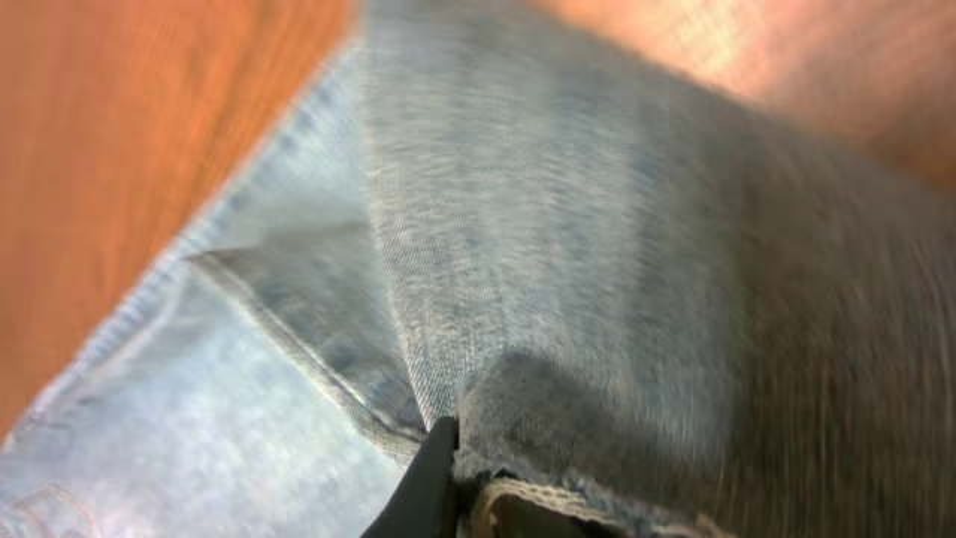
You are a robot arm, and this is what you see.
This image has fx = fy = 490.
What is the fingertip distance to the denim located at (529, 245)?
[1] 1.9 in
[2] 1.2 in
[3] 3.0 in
3
